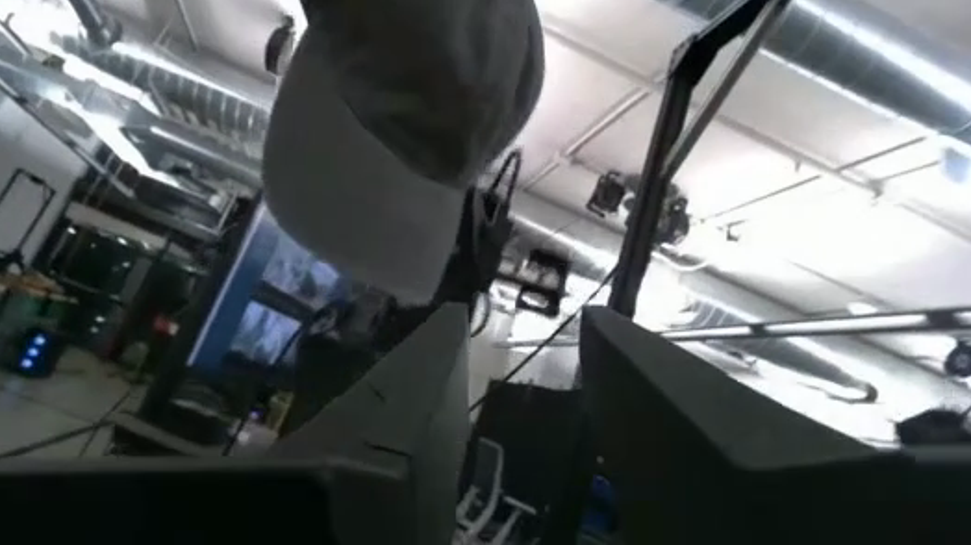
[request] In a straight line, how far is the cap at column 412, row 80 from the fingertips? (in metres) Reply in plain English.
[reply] roughly 0.247 metres
